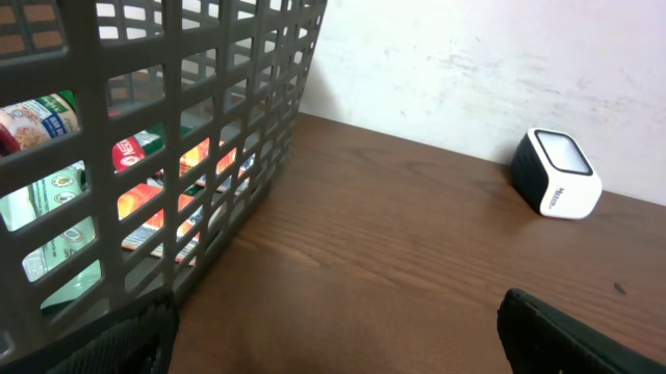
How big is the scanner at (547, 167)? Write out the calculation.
Real size ≈ 13.9 cm
Opposite edges: (522, 138), (587, 214)
Apparent size = sqrt((587 - 522)^2 + (214 - 138)^2) = 100 px
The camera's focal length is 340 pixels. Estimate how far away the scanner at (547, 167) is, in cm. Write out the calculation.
Distance = focal length * real size / apparent size = 340 * 13.9 / 100 = 47.3 cm
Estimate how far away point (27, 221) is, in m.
0.212
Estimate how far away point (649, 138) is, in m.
0.540
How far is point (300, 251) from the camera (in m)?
0.328
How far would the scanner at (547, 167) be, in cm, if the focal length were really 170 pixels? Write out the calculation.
Distance = focal length * real size / apparent size = 170 * 13.9 / 100 = 23.6 cm
